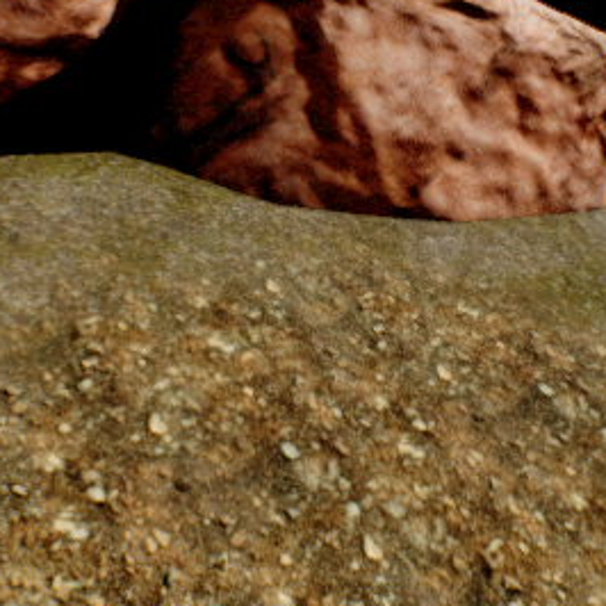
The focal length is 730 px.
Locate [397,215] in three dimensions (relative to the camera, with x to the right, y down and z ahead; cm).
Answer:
(133, -124, 987)

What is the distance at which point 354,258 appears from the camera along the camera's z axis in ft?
30.0

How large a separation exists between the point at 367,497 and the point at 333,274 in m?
2.83

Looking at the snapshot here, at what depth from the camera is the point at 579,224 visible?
10425 millimetres

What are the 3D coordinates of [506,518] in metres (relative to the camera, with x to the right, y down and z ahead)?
(1.94, 1.93, 7.04)

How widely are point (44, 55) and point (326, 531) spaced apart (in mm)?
5788

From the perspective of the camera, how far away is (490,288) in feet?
30.1

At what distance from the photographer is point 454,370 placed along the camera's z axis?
8.15 metres

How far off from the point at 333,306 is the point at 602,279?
3.90 meters

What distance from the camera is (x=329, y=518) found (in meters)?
6.76

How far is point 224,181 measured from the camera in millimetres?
9537

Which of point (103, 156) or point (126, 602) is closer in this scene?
point (126, 602)

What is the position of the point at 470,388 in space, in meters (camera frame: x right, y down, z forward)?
(1.85, 0.87, 8.01)

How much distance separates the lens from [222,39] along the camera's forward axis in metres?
9.45

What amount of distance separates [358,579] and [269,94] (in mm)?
5941

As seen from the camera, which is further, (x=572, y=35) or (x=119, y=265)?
(x=572, y=35)

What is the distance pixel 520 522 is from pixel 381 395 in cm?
179

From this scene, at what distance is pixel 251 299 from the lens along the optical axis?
27.2 feet

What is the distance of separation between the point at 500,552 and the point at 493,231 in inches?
181

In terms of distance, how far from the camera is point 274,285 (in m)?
8.53

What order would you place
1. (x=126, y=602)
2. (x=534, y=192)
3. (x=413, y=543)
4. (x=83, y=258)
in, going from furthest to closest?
(x=534, y=192), (x=83, y=258), (x=413, y=543), (x=126, y=602)

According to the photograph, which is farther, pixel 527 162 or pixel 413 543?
pixel 527 162

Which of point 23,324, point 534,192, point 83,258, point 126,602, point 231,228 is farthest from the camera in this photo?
point 534,192
